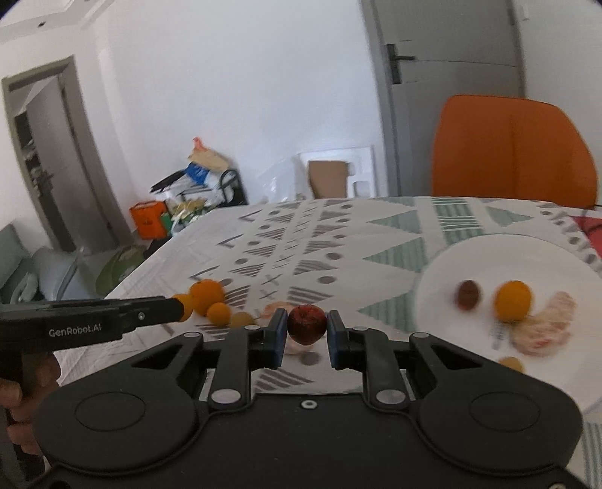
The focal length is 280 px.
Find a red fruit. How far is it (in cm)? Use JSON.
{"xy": [306, 319], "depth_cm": 12.8}
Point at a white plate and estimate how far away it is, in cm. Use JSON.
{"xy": [492, 260], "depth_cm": 24.4}
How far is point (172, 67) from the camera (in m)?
1.55
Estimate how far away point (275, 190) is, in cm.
166.8
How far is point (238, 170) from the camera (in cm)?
190.3
